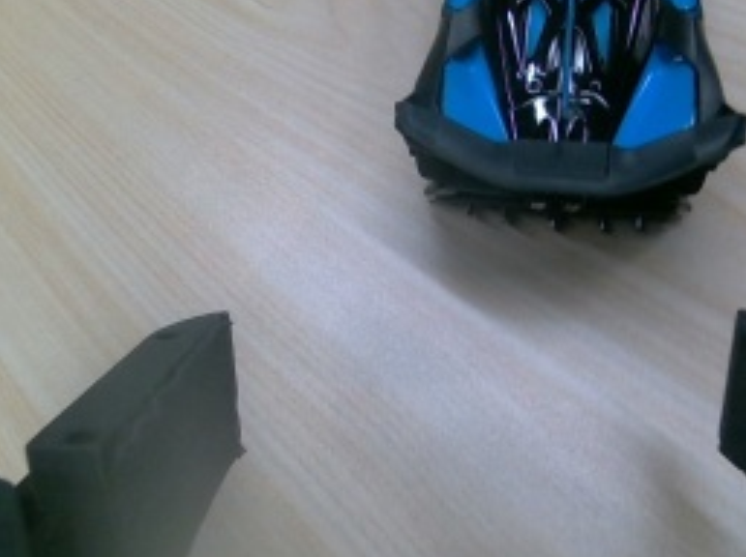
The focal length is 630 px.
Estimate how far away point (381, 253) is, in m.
0.15
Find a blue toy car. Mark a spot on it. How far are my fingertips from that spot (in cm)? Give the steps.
Where the fingertips would meet: pixel (472, 343), depth ≈ 11.2 cm
Blue toy car: pixel (567, 120), depth ≈ 12.9 cm
Forward = object depth − fingertip depth = 12.9 − 11.2 = 1.7 cm
Right of the fingertips ≈ 2.1 cm
Down from the fingertips ≈ -4.5 cm
Total distance = √(forward² + right² + down²) = √(1.7² + 2.1² + (-4.5)²) = 5.2 cm
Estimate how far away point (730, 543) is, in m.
0.11
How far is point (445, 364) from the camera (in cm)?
13.7
